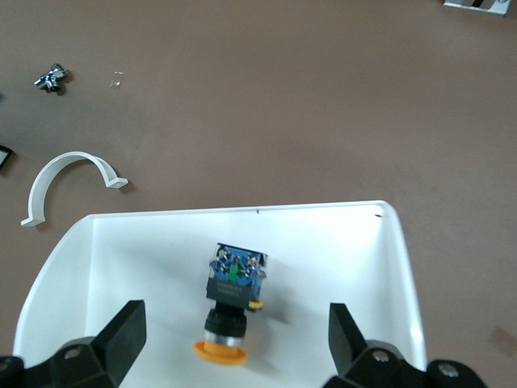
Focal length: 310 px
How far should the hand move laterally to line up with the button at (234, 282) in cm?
left 0.7cm
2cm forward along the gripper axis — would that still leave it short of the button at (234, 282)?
yes
